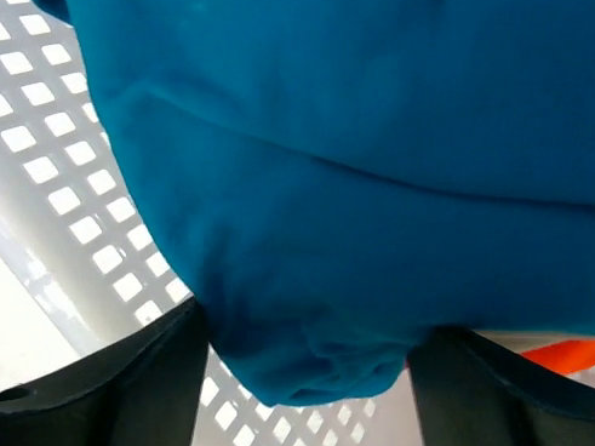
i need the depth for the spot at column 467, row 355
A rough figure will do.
10 cm
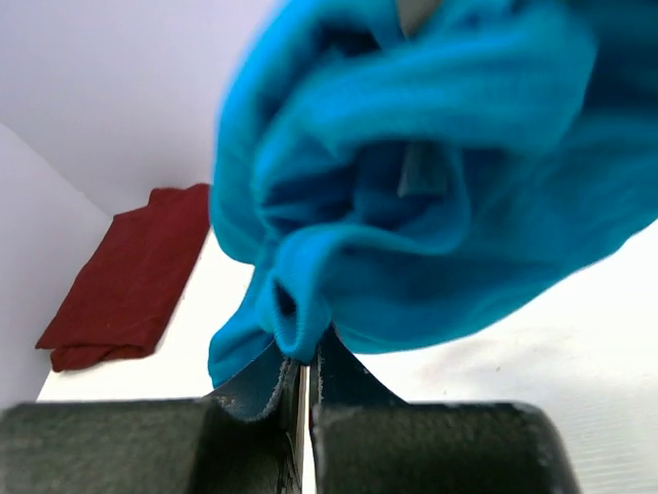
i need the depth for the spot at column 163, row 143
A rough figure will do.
62 cm
